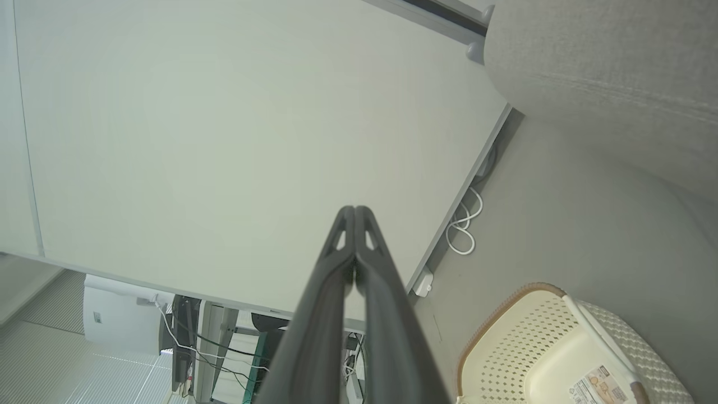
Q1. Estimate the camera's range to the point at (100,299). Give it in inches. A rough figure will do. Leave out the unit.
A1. 38

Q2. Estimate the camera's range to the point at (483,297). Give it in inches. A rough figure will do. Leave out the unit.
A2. 28

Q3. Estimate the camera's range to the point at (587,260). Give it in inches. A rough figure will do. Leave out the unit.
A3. 19

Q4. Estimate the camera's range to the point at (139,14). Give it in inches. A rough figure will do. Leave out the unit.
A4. 22

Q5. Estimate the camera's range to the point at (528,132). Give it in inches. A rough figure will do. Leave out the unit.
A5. 28

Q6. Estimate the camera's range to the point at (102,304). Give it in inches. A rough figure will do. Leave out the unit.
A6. 38

